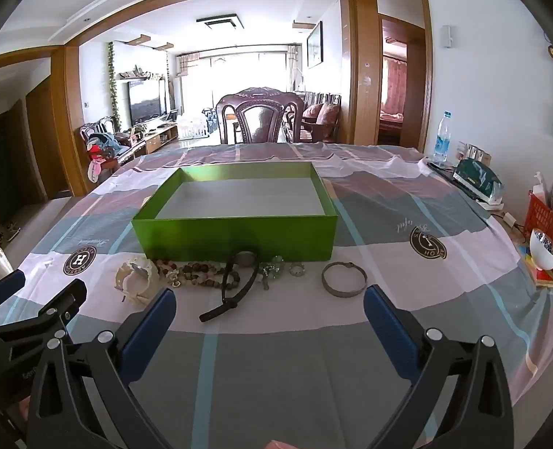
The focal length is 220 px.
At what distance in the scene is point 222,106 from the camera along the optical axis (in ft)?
3.31

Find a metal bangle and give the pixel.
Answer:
(344, 279)

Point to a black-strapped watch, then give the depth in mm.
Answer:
(234, 286), 263 mm

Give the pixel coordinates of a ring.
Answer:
[296,269]

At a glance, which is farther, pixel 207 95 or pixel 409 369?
pixel 207 95

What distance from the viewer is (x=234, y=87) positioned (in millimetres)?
4841

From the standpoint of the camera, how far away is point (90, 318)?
19.7 centimetres

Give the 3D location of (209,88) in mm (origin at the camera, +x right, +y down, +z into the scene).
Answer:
(-1678, -3472, 4784)

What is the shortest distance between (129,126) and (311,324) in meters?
4.55

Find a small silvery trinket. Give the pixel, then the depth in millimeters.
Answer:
(274, 273), 275 millimeters

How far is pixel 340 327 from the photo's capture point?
0.708 feet

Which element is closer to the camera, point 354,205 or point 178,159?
point 354,205

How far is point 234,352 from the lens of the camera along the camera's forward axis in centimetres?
19.3

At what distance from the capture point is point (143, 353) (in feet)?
0.22

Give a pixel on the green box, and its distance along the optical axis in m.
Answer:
(234, 239), 0.276 m

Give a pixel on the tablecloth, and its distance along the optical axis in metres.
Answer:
[311, 352], 0.194 metres

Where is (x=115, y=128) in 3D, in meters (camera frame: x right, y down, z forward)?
(-2.756, -1.654, 2.852)

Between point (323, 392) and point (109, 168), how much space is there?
3.29m

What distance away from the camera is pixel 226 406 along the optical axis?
0.14m

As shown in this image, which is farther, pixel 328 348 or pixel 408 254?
pixel 408 254

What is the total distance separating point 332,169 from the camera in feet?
1.95

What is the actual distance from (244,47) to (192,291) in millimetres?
6104

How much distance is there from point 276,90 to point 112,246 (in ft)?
3.38
